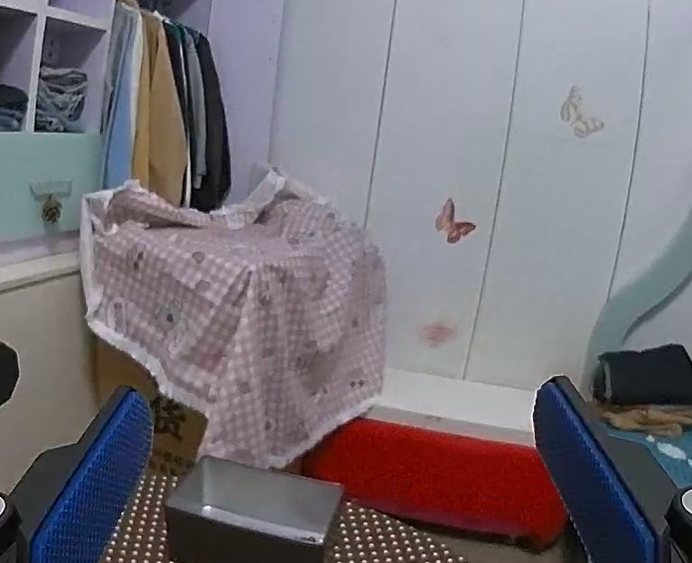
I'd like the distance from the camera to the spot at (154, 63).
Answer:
~1.35m.
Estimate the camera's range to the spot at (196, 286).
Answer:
~1.10m.
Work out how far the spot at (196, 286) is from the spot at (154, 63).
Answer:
~0.68m.
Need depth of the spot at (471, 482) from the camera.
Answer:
~1.46m.
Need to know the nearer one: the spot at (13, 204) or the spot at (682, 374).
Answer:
The spot at (13, 204).
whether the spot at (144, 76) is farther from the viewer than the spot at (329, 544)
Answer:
Yes.
